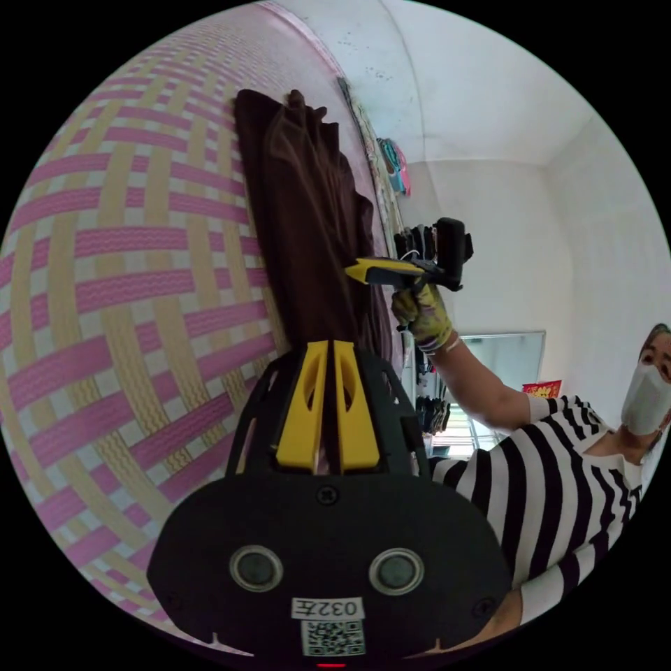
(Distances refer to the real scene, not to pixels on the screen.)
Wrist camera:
Question: How far are the spot at column 376, row 185 and the spot at column 382, row 202 from each other?
Answer: Straight line: 11 cm.

Question: What's the distance from my viewpoint to the spot at column 376, row 185?
Answer: The depth is 87 cm.

Question: What depth does the camera see the spot at column 473, row 217 at?
Answer: I'd estimate 170 cm.

Question: For this image, determine the depth of the spot at column 453, row 207.
Answer: Somewhere near 175 cm.

Question: Check: the spot at column 382, row 202 nearer than 150 cm to camera? True or false?
Answer: true

Question: Calculate the distance from the spot at column 454, row 309 to the spot at column 453, row 207.
Answer: Straight line: 126 cm.

